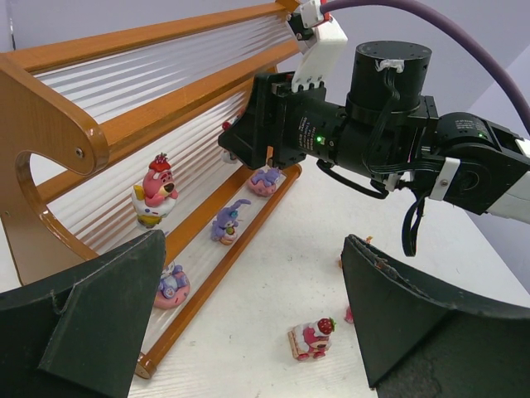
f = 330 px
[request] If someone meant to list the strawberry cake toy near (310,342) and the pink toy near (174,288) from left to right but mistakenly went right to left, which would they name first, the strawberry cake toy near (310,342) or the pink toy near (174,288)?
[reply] the strawberry cake toy
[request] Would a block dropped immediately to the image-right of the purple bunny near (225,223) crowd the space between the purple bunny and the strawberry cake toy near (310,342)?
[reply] yes
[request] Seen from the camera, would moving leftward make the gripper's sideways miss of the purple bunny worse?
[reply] no
